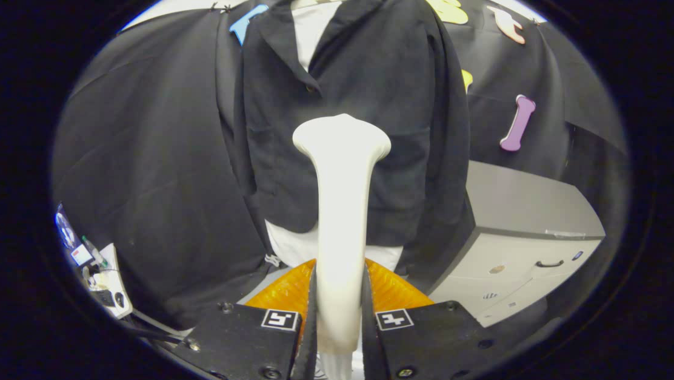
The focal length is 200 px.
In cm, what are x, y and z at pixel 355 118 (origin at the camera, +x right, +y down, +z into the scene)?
(2.6, -11.9, 26.4)

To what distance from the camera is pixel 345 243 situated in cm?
12.0

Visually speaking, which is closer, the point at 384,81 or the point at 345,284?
the point at 345,284

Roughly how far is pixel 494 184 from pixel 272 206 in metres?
0.490

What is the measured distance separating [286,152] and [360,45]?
0.784ft

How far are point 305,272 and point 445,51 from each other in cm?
37.6

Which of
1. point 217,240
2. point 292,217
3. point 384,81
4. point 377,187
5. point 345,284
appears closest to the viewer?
point 345,284

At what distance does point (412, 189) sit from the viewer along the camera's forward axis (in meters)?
0.283

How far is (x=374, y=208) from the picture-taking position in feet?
1.031

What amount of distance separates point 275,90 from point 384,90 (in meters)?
0.181

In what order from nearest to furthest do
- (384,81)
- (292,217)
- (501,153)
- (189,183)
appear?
(384,81) < (292,217) < (501,153) < (189,183)

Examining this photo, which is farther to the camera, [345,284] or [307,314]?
[345,284]

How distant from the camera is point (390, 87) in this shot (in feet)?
0.769

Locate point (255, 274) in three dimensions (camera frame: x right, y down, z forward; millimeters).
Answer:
(-616, 735, 1249)

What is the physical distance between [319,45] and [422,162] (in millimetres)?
271

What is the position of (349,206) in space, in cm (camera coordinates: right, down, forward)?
(0.8, 1.3, 13.0)

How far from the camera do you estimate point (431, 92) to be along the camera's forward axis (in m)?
0.224

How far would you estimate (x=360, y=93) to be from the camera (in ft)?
0.817

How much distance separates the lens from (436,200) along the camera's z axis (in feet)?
0.989

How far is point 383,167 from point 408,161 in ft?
0.129

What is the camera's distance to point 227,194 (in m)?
1.005

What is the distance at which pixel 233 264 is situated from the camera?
1.120 meters

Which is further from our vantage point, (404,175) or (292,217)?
(292,217)
